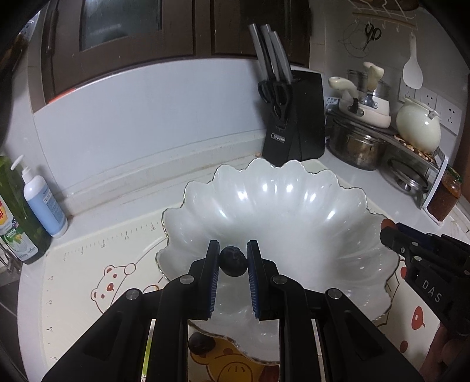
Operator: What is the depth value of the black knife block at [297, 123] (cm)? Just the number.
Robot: 33.7
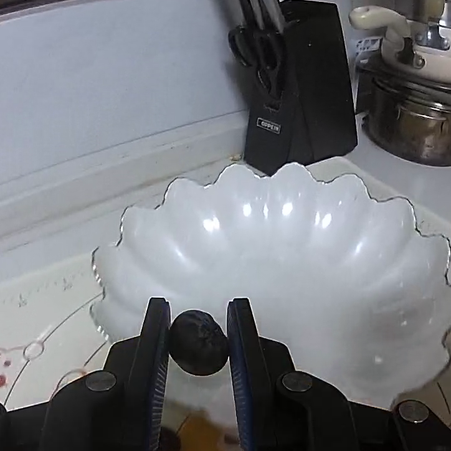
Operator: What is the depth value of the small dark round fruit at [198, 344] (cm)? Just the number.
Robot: 11.2
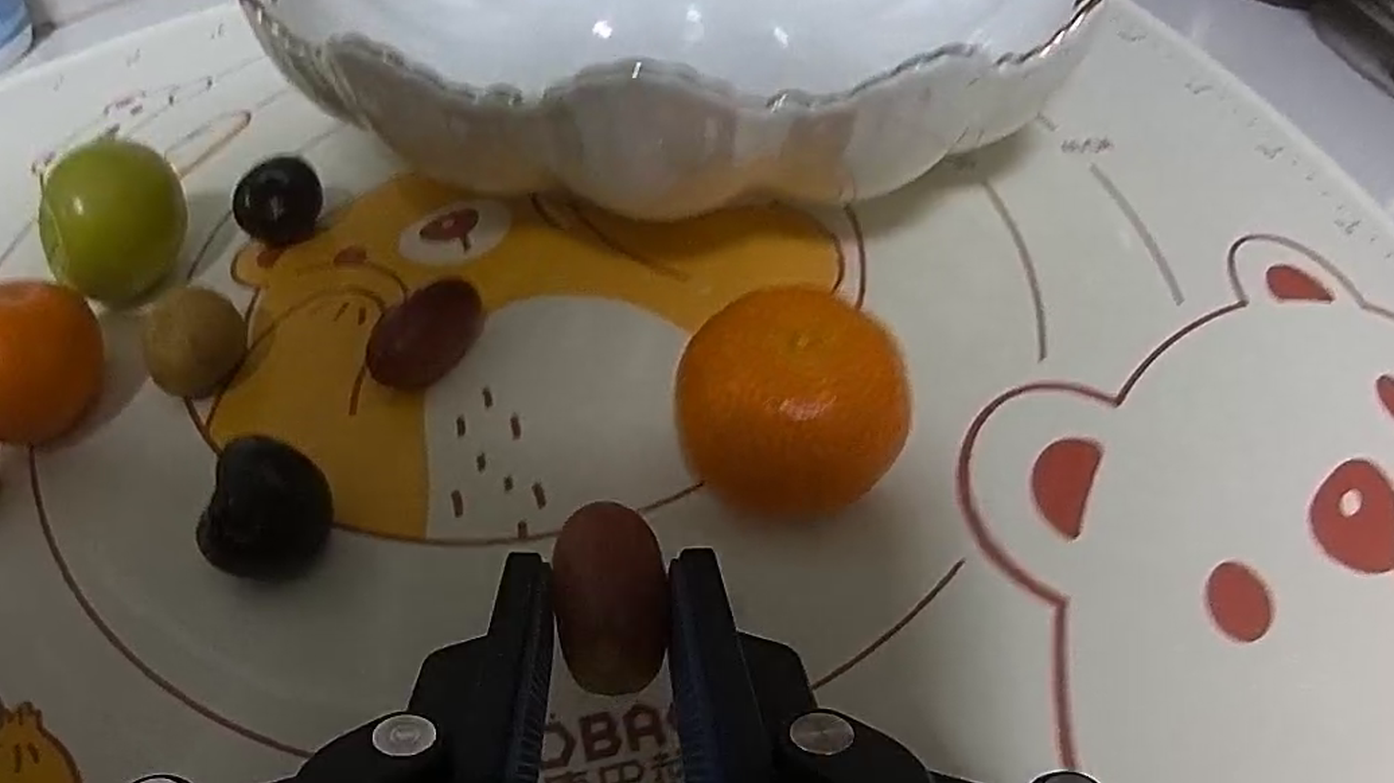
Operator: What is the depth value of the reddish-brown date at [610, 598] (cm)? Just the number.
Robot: 11.6
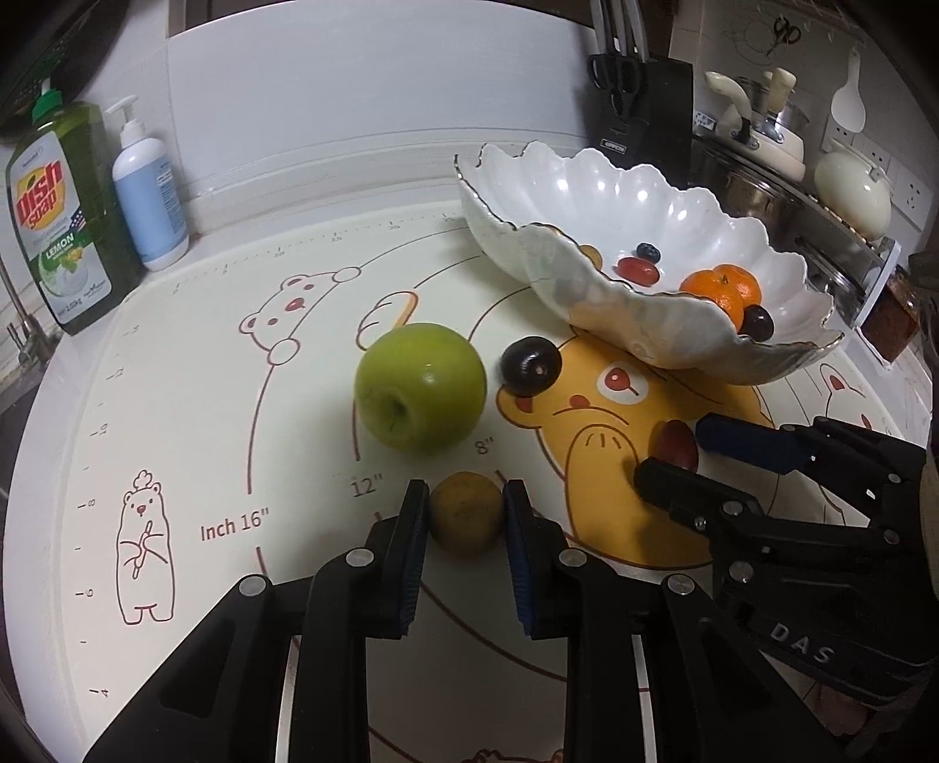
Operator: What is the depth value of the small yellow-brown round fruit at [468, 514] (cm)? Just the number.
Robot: 10.4
